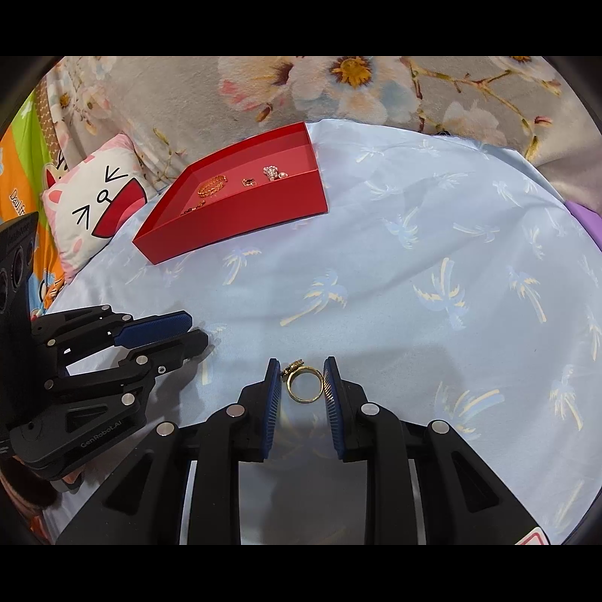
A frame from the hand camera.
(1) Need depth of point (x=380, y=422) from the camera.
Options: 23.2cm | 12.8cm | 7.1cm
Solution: 7.1cm
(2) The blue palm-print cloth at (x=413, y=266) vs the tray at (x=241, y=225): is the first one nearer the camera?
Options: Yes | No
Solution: Yes
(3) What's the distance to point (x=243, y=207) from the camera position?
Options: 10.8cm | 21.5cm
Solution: 21.5cm
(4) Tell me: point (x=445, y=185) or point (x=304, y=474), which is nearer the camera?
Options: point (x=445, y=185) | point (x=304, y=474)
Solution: point (x=304, y=474)
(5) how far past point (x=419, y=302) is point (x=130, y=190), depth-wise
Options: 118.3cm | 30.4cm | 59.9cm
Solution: 30.4cm
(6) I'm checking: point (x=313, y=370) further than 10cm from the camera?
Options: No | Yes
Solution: Yes
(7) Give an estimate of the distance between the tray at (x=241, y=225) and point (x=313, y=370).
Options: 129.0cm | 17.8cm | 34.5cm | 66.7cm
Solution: 17.8cm
